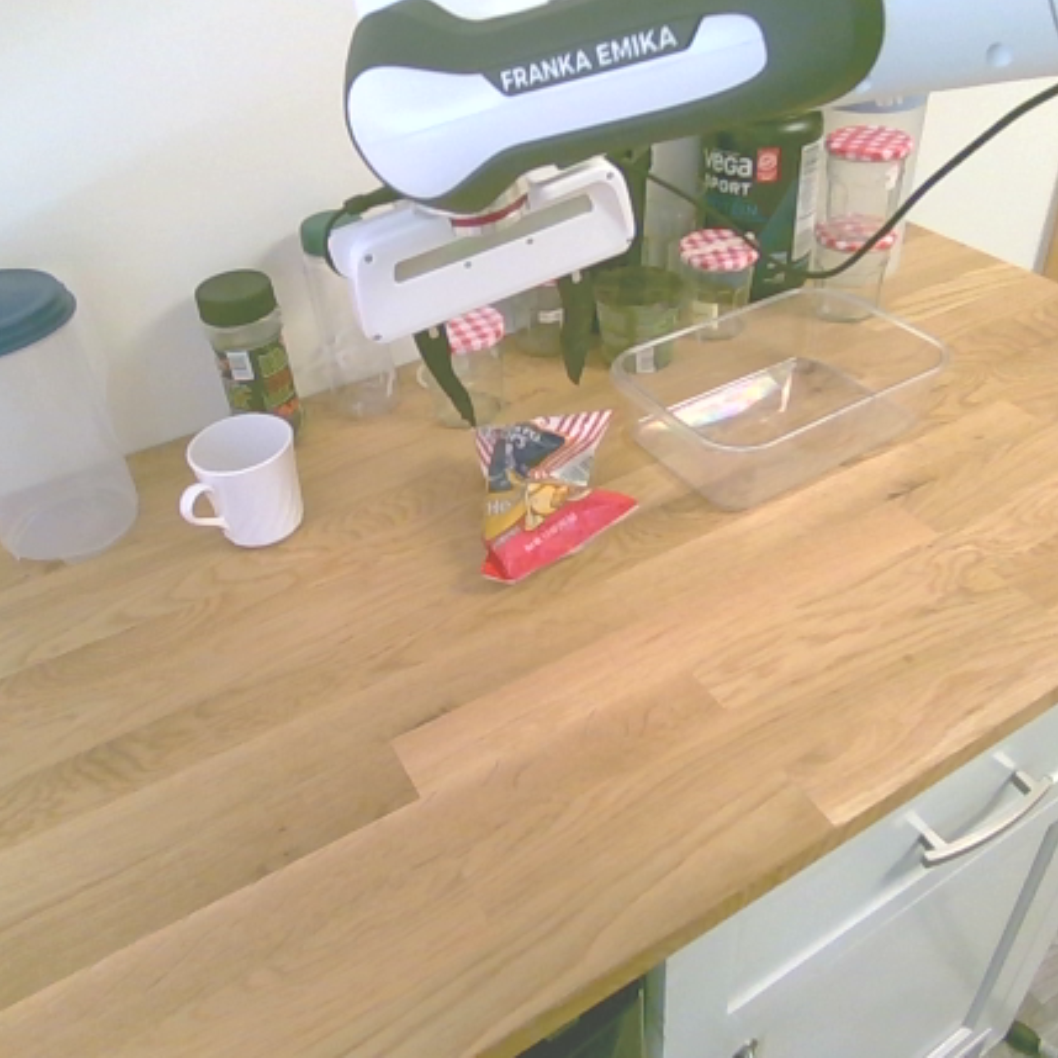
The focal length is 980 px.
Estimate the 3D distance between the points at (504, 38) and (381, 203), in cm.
22.6
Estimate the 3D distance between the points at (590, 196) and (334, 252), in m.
0.172
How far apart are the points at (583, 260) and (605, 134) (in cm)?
27.7
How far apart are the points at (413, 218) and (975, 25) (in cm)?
35.7
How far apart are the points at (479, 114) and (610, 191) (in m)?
0.239
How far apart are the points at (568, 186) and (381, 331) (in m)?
0.153
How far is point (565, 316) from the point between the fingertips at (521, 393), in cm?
7.2
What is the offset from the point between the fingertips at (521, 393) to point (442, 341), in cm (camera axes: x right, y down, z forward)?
-5.4, -3.1, -6.8
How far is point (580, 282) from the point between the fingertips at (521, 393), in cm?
10.0
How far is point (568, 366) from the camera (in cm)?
74.2
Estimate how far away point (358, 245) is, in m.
0.601
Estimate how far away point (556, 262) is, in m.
0.661
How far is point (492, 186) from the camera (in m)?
0.445
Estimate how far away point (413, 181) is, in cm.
45.5
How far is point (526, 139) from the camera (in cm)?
41.4
